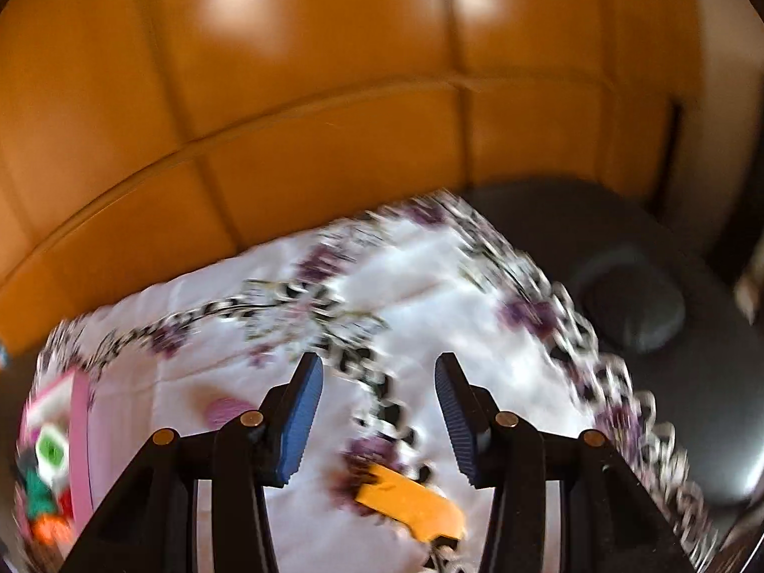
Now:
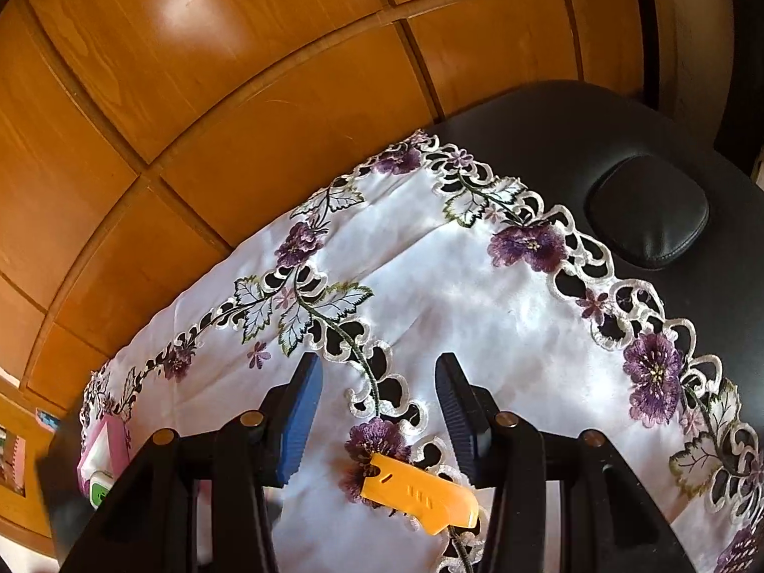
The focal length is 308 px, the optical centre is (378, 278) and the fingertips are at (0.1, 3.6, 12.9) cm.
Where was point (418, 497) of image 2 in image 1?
[413, 506]
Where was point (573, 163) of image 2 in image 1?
[577, 254]
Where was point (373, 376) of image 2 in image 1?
[376, 397]
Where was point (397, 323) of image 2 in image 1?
[406, 357]
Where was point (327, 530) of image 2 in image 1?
[306, 533]
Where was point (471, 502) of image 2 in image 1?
[458, 515]
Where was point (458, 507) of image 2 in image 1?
[448, 518]
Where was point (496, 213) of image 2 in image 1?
[506, 282]
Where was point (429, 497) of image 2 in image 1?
[422, 507]
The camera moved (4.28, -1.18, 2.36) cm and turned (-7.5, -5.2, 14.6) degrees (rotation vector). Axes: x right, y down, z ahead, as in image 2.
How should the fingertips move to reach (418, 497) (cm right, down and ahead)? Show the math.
Match in image 1: (413, 506)
Lens distortion: too large to triangulate
Estimated depth: about 12.9 cm
Right of the camera: about 2.1 cm
Down from the camera: about 11.3 cm
Offset = (right, down, depth) - fingertips = (2.1, 11.3, 12.9) - (0.1, 3.6, 12.9) = (2.0, 7.7, 0.0) cm
Between the fingers? no
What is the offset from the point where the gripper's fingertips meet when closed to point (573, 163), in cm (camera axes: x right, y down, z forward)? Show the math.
Match in image 1: (577, 254)
Lens distortion: too large to triangulate
Estimated depth: about 24.3 cm
Right of the camera: about 19.2 cm
Down from the camera: about -11.3 cm
Offset = (right, down, depth) - fingertips = (19.2, -11.3, 24.3) - (0.1, 3.6, 12.9) = (19.1, -14.9, 11.4) cm
Between the fingers? no
